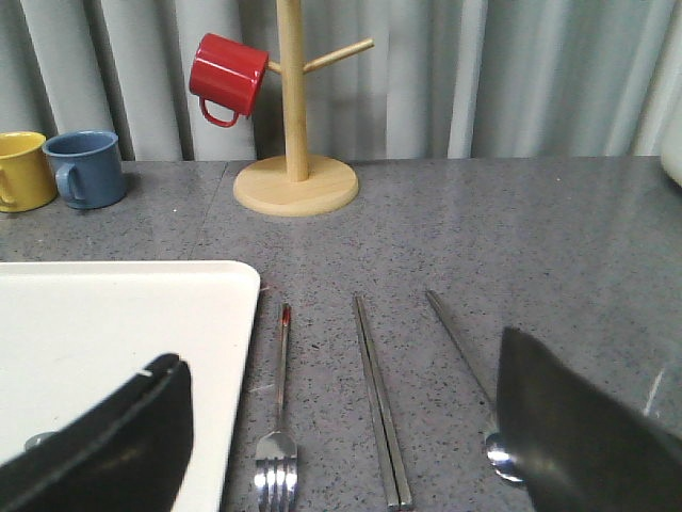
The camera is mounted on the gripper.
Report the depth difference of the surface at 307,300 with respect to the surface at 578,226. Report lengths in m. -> -0.104
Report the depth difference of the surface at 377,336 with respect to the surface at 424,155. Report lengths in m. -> -0.301
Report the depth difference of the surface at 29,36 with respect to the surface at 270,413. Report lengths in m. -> 0.293
